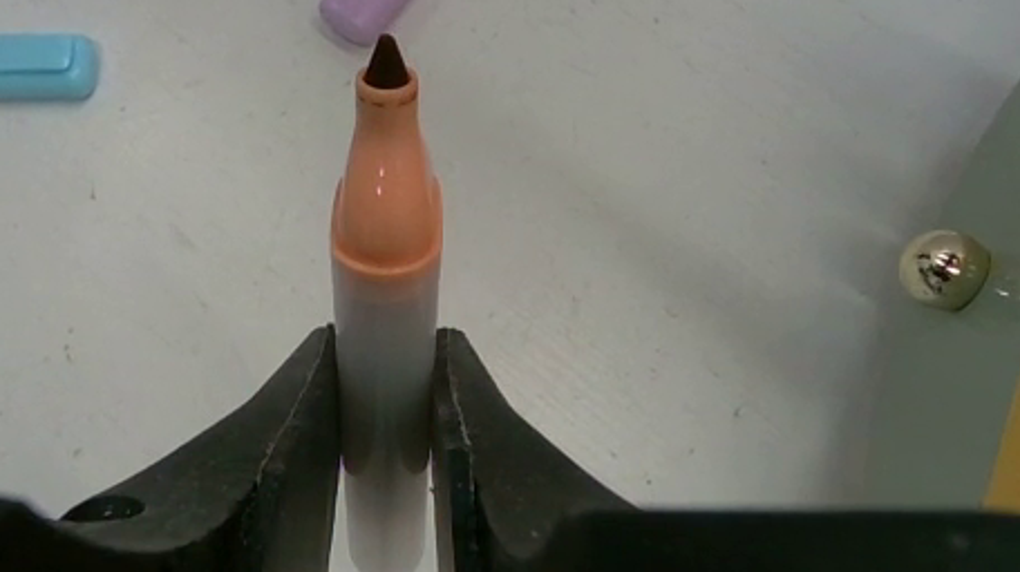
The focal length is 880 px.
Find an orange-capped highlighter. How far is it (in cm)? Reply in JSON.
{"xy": [388, 220], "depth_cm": 10.6}
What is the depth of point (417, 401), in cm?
13.0
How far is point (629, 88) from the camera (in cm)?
32.4
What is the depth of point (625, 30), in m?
0.331
